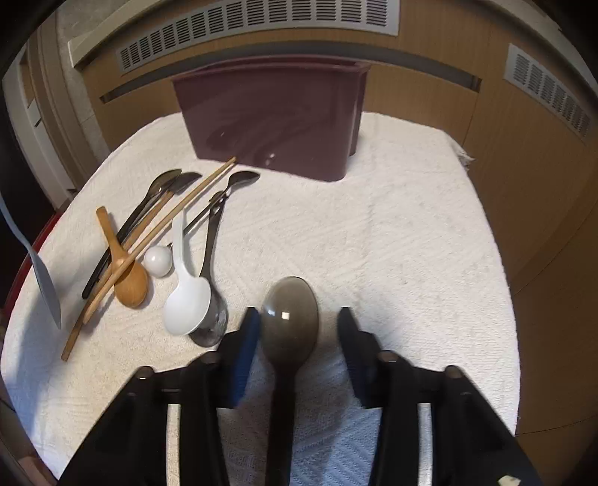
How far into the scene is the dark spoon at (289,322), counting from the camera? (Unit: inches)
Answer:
That's 4.3 inches.
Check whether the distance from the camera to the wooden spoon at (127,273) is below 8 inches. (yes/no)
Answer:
yes
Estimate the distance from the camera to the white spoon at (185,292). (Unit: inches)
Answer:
Depth: 4.9 inches.
